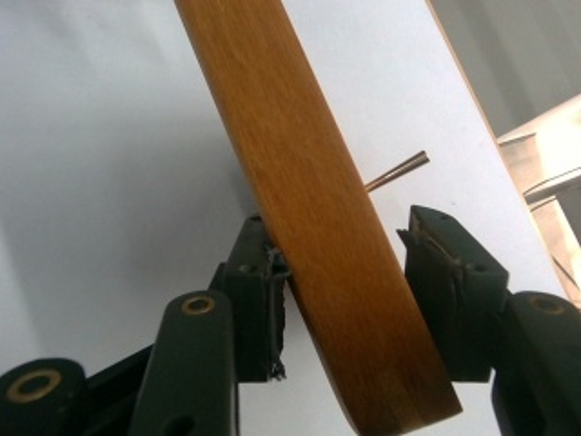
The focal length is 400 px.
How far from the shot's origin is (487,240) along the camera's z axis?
1.100ft

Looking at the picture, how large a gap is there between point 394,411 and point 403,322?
1.7 cm

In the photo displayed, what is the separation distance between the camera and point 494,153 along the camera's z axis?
40.4 centimetres

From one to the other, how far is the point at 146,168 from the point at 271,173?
0.122 metres

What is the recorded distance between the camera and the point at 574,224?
1.461 meters

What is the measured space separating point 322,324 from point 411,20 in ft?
1.324

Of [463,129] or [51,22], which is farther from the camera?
[463,129]

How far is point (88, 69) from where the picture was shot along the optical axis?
18.6 cm

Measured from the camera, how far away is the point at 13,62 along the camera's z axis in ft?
0.555

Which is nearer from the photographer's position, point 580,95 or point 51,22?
point 51,22

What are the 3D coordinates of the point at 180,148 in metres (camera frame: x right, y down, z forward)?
(-0.054, -0.035, 0.200)

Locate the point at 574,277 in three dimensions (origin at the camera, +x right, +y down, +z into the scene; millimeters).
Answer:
(1516, 315, 2005)

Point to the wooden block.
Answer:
[311, 191]

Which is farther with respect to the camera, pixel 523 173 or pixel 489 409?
pixel 523 173

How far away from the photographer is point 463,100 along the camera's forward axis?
40.3 cm

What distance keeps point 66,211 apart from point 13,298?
37 millimetres

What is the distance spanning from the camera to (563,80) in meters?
1.408

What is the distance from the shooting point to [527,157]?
2096mm
